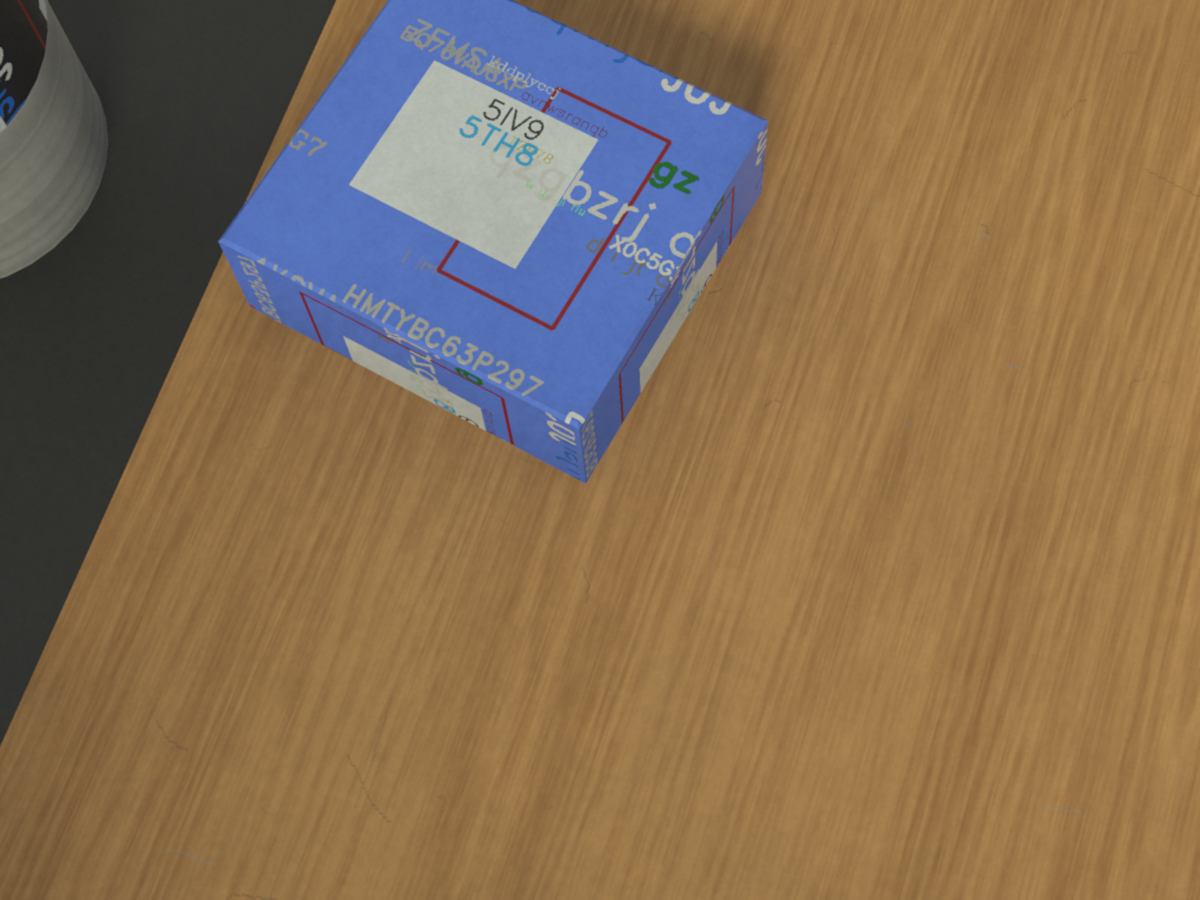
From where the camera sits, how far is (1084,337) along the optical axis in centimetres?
35.9

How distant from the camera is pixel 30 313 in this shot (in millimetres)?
370

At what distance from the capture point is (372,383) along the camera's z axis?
36.1 centimetres

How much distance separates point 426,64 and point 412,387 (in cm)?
6.0

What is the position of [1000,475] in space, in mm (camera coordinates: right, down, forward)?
(74, 5, 350)

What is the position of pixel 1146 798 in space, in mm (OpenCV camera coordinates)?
(94, 60, 328)

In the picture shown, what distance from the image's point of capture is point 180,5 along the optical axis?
0.394m

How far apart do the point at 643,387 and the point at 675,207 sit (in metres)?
0.037

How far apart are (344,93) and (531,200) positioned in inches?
1.64

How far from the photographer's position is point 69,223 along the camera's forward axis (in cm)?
37.4

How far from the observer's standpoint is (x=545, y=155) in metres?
0.343

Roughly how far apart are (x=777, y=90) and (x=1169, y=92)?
0.078 meters

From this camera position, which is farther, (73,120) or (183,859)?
(73,120)

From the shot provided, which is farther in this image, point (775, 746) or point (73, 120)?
point (73, 120)

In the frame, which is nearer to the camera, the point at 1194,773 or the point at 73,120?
the point at 1194,773

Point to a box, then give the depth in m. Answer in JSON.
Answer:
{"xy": [500, 219], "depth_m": 0.339}

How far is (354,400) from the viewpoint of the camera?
0.360 meters

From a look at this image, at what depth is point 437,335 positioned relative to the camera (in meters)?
0.332
